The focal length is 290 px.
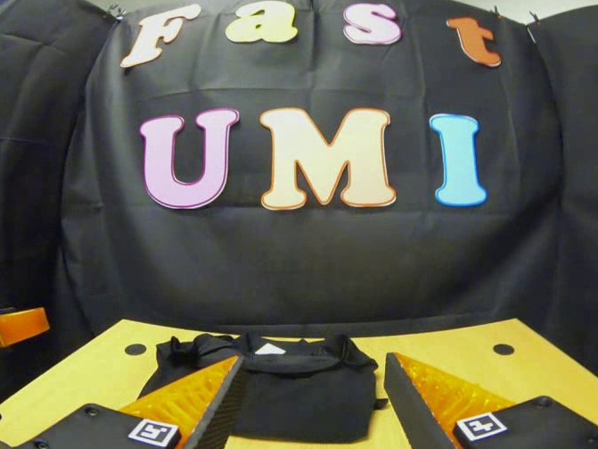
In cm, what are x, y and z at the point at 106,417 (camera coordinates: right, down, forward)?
(-6.2, 6.6, 5.6)

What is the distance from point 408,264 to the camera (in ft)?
2.493

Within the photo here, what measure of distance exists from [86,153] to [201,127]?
1.610 ft

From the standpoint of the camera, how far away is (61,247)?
0.832 m

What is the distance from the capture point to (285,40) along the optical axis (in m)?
0.785

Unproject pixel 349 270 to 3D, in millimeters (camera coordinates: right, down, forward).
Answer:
(136, 135, 767)

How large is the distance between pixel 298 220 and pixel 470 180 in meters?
0.517

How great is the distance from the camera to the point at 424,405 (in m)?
0.078

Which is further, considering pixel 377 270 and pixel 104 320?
pixel 104 320

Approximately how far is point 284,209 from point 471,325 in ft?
2.330

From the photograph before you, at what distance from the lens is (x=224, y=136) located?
30.27 inches

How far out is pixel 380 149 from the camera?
758 mm

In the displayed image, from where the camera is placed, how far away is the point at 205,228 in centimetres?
77.4

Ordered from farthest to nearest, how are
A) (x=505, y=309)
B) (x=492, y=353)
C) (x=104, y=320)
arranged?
(x=104, y=320), (x=505, y=309), (x=492, y=353)

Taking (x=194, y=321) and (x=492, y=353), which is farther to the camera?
(x=194, y=321)

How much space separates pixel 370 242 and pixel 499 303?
0.513 m

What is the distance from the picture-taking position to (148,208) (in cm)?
79.4

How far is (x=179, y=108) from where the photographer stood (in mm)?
792

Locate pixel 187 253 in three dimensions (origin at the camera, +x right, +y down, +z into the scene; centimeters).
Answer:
(-31.2, 8.7, 77.9)

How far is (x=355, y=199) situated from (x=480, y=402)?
0.710 m

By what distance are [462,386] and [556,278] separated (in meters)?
1.071

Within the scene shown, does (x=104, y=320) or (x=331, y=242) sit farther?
(x=104, y=320)

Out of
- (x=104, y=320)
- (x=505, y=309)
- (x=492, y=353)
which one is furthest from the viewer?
(x=104, y=320)
